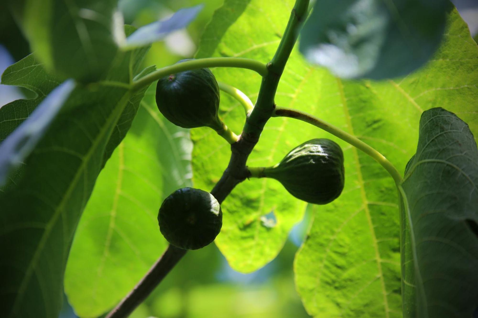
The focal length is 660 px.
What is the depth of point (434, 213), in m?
0.314
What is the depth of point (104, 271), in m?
0.464
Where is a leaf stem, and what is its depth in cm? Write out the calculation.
Pixel: (201, 65)
Edge pixels: (133, 82), (265, 65)
Size in the image = sqrt((265 - 133)^2 + (82 - 65)^2) = 133 px
Actual size ≈ 6.7 cm
Depth = focal length * actual size / size in the image = 660 * 6.7 / 133 = 33.2 cm
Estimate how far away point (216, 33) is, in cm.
43.5
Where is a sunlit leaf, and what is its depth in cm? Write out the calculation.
Pixel: (126, 213)
Edge pixels: (82, 316), (154, 85)
Size in the image = sqrt((154 - 82)^2 + (316 - 85)^2) = 242 px
Actual size ≈ 17.2 cm
Depth = focal length * actual size / size in the image = 660 * 17.2 / 242 = 46.9 cm
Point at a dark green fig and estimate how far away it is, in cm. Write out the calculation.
Pixel: (312, 171)
Edge pixels: (264, 175), (342, 168)
Size in the image = sqrt((342 - 264)^2 + (175 - 168)^2) = 78 px
Actual size ≈ 4.4 cm
Depth = focal length * actual size / size in the image = 660 * 4.4 / 78 = 37.2 cm
